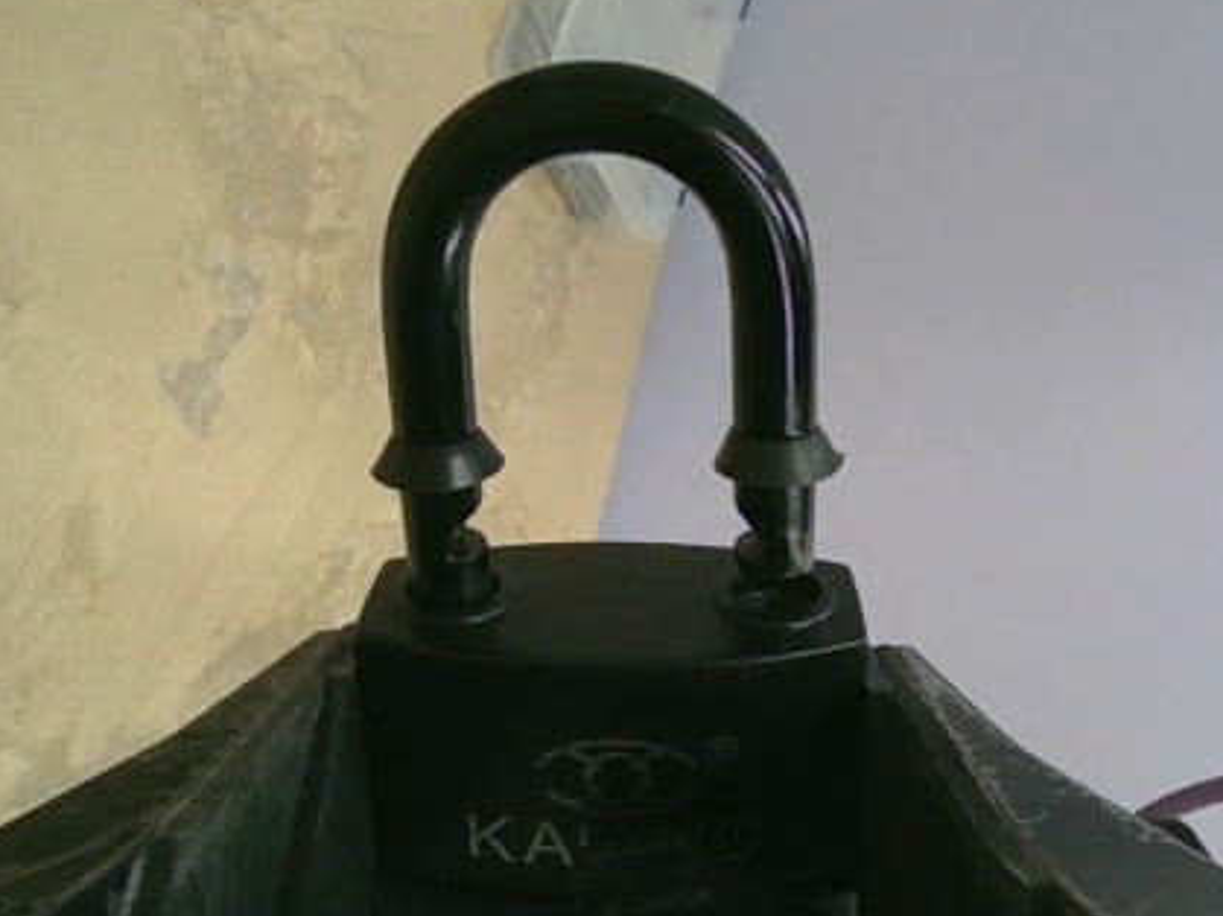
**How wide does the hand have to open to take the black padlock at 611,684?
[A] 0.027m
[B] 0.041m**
[B]

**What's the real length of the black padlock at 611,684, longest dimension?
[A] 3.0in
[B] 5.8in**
[A]

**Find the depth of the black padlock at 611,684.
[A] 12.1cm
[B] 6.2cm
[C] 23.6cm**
[A]

